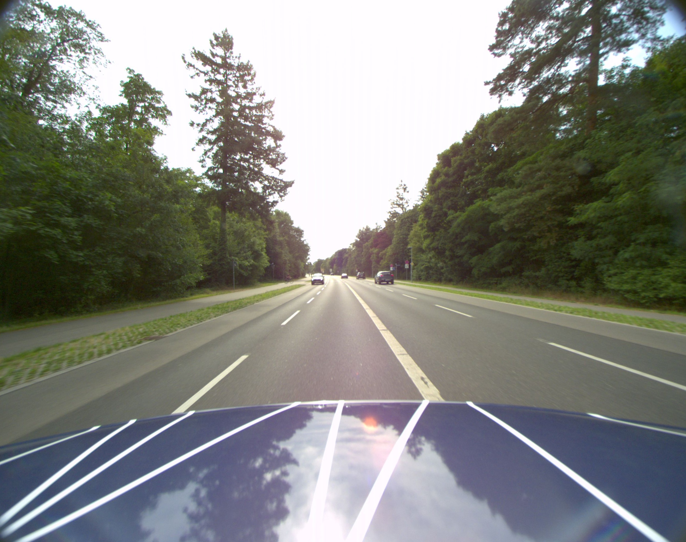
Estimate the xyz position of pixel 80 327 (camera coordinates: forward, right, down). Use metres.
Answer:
(8.62, -9.15, 1.99)

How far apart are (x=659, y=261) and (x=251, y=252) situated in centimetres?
3293

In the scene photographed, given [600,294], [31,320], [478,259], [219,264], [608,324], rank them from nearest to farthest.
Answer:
[608,324] → [31,320] → [600,294] → [478,259] → [219,264]

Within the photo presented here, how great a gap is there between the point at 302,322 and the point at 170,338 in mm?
3959

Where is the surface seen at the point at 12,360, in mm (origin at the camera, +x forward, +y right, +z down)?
(5429, -7293, 1969)

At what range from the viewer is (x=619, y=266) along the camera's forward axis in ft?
37.1

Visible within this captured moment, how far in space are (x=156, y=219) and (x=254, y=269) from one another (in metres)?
21.6

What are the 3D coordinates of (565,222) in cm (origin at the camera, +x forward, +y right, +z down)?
(1437, 1270, -277)

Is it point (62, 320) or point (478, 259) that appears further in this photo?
point (478, 259)

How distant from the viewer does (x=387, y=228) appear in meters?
76.8

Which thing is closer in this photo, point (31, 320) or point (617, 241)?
point (31, 320)

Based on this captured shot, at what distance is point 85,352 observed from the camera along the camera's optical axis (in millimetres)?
5868

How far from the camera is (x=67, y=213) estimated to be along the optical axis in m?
9.82

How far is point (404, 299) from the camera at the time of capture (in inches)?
575

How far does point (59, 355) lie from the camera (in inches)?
223

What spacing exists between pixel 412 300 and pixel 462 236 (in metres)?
14.6

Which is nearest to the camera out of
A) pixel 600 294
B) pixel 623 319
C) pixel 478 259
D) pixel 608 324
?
pixel 608 324

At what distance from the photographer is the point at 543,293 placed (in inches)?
649

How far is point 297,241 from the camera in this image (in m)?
72.1

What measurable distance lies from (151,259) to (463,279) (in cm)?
2892

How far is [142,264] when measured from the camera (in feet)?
47.7

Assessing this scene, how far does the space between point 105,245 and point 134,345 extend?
7.65 meters

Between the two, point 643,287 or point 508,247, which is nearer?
point 643,287
